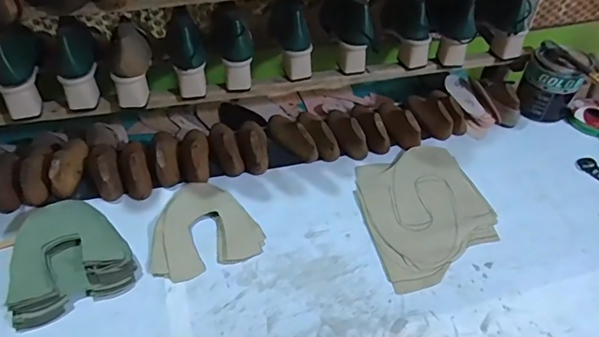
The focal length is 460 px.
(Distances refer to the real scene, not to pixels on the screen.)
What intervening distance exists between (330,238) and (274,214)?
10.6cm

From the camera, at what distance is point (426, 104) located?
0.945 metres

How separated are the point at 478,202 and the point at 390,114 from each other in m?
0.237

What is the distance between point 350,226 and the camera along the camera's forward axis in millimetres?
770

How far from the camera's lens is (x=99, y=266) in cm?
65.9

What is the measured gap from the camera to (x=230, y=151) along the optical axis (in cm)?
83.0

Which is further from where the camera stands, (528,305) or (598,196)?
(598,196)

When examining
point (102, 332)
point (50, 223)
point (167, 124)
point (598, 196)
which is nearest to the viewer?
point (102, 332)

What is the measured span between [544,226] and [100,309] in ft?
2.374

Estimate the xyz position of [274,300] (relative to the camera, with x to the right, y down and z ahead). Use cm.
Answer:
(-3.7, 19.7, 68.0)

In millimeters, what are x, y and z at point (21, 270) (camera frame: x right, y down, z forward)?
(-402, 148, 659)

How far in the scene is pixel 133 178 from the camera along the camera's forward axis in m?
0.786

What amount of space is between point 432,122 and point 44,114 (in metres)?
0.729

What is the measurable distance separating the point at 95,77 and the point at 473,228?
2.317ft

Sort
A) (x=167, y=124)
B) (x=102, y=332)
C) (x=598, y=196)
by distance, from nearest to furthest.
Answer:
(x=102, y=332)
(x=598, y=196)
(x=167, y=124)

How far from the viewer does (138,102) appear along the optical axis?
79.2 centimetres

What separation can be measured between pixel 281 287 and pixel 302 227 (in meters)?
0.114

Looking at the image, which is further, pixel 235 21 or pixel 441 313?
pixel 235 21

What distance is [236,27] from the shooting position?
77.5 centimetres

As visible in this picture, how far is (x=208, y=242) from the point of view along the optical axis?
29.00 inches

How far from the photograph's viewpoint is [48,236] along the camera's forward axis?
70.0cm

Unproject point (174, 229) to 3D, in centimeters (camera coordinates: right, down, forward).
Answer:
(-20.4, 10.0, 74.4)
